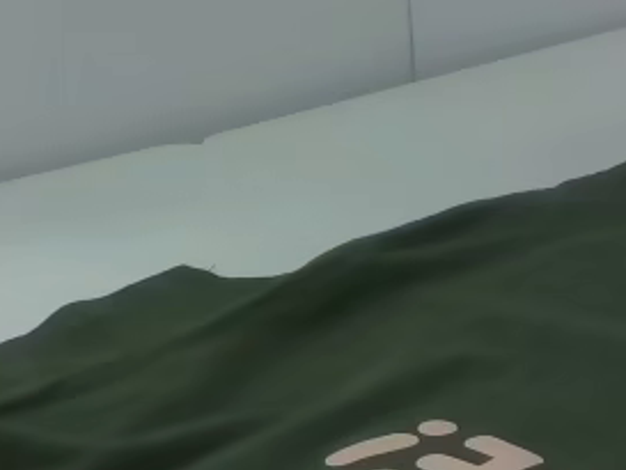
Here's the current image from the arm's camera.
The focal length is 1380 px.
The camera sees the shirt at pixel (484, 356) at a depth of 55.2 centimeters.
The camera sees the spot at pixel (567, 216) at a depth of 72.3 centimeters.
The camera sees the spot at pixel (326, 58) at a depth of 108.8 centimeters.
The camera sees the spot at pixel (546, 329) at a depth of 57.4 centimeters.
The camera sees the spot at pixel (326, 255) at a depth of 66.6 centimeters.
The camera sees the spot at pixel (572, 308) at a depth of 59.6 centimeters.
